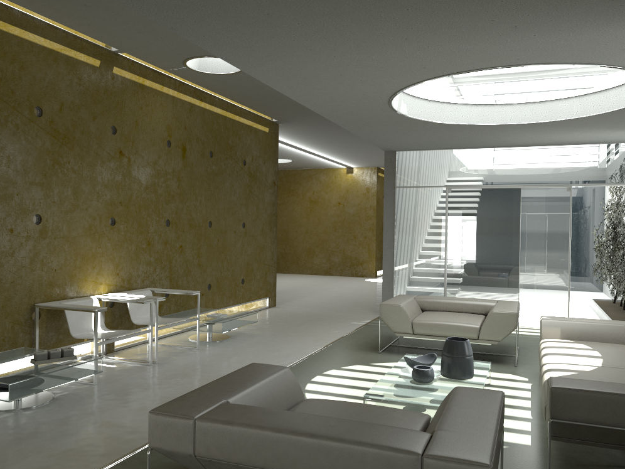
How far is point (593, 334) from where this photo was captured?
5114 mm

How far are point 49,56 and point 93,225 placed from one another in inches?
66.9

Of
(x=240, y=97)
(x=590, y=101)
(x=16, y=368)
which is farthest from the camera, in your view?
(x=240, y=97)

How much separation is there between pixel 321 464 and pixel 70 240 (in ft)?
14.0

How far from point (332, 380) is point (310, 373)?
330 mm

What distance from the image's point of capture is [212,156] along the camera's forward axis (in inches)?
316

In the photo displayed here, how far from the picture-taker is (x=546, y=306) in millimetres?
8179

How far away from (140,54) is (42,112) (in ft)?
4.65

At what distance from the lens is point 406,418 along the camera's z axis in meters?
2.88

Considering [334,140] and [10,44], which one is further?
[334,140]

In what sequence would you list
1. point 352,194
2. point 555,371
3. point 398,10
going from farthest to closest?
1. point 352,194
2. point 555,371
3. point 398,10

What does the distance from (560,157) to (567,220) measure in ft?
3.04

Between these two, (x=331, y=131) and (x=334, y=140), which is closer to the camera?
(x=331, y=131)

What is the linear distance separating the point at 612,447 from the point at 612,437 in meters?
0.13

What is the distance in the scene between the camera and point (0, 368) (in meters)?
4.24

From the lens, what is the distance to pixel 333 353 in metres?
6.31

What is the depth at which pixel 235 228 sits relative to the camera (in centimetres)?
866

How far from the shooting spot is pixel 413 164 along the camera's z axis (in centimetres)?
893

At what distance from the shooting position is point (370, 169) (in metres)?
16.6

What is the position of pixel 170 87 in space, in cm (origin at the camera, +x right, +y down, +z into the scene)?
(-180, -186, 704)

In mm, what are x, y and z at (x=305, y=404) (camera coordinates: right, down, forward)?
(-40, 947, 3107)

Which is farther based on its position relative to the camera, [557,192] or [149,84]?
[557,192]

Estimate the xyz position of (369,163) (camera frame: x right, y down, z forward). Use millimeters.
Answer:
(1606, -2006, 15753)
